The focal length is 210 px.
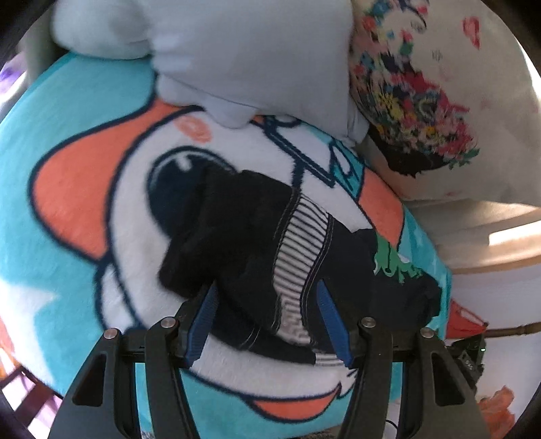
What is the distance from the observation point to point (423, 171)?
200mm

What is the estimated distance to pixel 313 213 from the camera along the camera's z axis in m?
0.18

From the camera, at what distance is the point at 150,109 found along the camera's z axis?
142 millimetres

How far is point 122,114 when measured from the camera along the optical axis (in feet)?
0.42

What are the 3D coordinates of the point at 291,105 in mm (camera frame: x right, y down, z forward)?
(23, -120, 180)

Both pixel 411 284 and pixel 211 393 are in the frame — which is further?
pixel 411 284

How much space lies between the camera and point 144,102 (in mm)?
139

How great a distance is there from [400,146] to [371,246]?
12.6 cm

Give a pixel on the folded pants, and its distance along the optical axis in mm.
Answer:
(270, 256), 151 mm

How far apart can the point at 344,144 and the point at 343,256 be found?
0.544 feet

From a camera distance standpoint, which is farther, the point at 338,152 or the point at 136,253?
the point at 338,152

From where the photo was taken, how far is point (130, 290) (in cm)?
11.6

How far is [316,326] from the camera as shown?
0.16m

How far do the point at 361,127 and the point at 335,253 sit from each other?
166 millimetres

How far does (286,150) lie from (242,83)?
8.5 centimetres

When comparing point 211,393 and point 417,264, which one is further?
point 417,264

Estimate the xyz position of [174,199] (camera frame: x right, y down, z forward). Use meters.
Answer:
(-0.072, -0.021, 0.145)

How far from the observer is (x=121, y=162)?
0.12 meters
